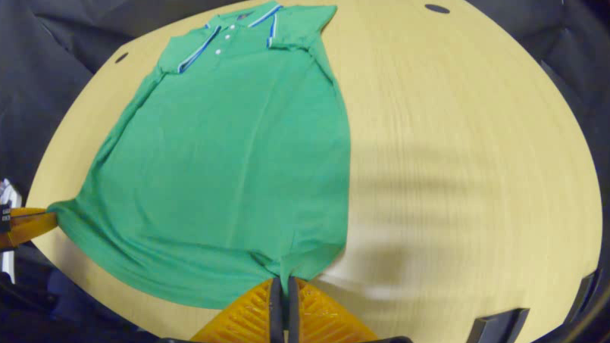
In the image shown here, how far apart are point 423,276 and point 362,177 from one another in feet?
0.339

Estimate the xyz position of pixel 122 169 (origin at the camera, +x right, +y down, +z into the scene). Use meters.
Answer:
(-0.238, -0.003, 0.252)

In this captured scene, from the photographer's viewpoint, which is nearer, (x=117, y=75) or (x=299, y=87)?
(x=299, y=87)

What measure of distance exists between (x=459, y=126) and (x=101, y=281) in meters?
0.443

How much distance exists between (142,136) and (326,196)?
10.42 inches

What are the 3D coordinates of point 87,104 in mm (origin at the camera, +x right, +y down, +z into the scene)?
(-557, -207, 413)

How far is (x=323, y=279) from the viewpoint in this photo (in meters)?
0.162

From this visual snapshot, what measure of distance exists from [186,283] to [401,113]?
270 millimetres

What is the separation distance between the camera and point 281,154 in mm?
220

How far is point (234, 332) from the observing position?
7.5 cm

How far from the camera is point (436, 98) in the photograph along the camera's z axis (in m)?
0.222

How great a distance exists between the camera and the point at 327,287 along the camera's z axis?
0.519ft

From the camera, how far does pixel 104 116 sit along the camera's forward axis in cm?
34.0

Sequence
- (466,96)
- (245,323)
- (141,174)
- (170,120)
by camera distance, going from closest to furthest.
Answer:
(245,323)
(466,96)
(141,174)
(170,120)

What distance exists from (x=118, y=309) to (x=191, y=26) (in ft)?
2.209

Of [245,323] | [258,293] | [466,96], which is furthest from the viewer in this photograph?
[466,96]

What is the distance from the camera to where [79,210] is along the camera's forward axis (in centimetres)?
22.2

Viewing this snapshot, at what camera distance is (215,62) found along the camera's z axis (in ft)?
1.076

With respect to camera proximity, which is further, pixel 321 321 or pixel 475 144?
pixel 475 144

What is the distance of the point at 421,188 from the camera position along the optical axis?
0.182 meters

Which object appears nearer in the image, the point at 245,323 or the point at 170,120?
the point at 245,323

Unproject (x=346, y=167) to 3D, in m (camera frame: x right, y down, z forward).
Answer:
(0.035, -0.004, 0.203)

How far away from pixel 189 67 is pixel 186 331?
418 millimetres
